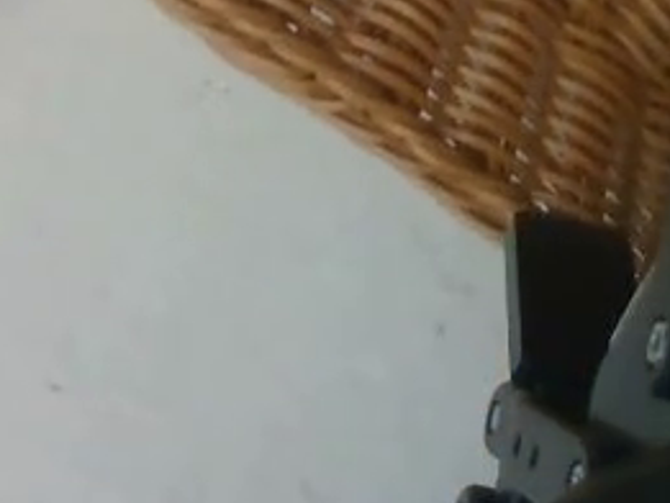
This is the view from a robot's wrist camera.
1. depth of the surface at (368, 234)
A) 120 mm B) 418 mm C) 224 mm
B)
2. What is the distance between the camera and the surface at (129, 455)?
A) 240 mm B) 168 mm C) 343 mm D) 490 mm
D)
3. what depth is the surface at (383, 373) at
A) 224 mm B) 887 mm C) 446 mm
C)
